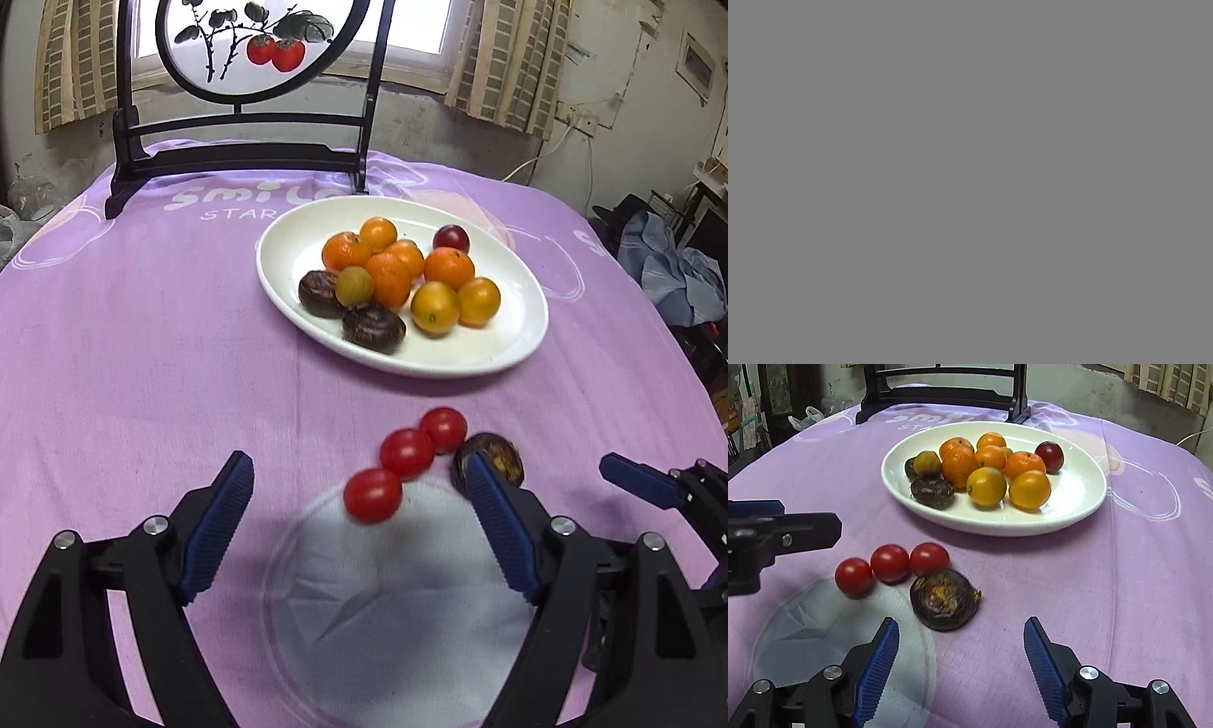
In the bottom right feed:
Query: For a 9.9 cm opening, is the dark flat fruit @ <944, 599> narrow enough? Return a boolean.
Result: true
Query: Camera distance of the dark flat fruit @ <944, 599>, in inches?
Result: approx. 6 in
